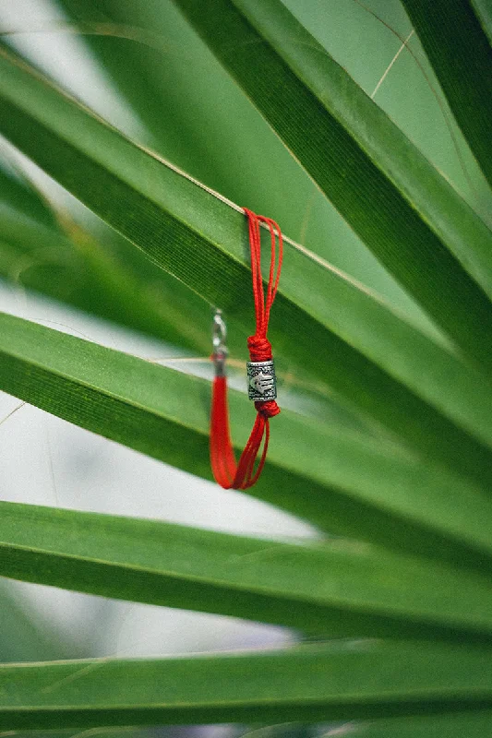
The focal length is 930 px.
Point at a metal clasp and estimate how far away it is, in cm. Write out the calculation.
Pixel: (219, 343)
Edges: (218, 309), (220, 375)
Apparent span = √((220 - 218)² + (375 - 309)²) = 66 px
Real span ≈ 2.1 cm
Depth = focal length × real span / apparent span = 930 × 2.1 / 66 = 29.6 cm
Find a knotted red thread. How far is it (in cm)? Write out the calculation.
Pixel: (258, 354)
Edges: (233, 487), (269, 219)
Apparent span = √((269 - 233)² + (487 - 219)²) = 270 px
Real span ≈ 8.3 cm
Depth = focal length × real span / apparent span = 930 × 8.3 / 270 = 28.6 cm
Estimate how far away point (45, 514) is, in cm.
27.5
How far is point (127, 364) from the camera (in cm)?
27.7
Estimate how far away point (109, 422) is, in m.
0.277
